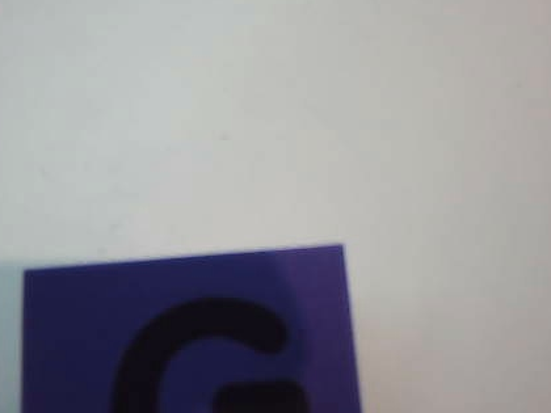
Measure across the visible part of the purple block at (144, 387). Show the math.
Actual size ≈ 4.7 cm
Edge pixels: (24, 387), (357, 387)
Size in pixels = 357 − 24 = 333 px
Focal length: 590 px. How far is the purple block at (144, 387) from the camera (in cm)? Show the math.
Distance from the camera = focal length × actual size / size in pixels = 590 × 4.7 / 333 = 8.3 cm
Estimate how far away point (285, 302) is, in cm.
8.7
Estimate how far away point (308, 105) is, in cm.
18.1
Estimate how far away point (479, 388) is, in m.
0.168
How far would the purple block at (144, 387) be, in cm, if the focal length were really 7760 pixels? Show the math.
Distance from the camera = focal length × actual size / size in pixels = 7760 × 4.7 / 333 = 109.5 cm
